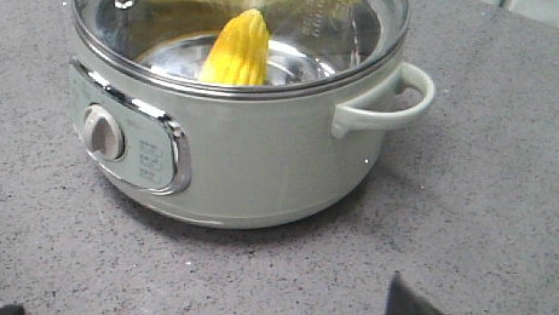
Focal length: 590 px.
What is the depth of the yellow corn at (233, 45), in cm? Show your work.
True span ≈ 4.3 cm
Opposite edges: (214, 43), (268, 50)
Span in pixels = √((268 − 214)² + (50 − 43)²) = 54 px
Distance = focal length × true span ÷ span in pixels = 590 × 4.3 ÷ 54 = 47.0 cm
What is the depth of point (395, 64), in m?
0.384
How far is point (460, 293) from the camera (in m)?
0.410
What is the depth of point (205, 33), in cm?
52.2
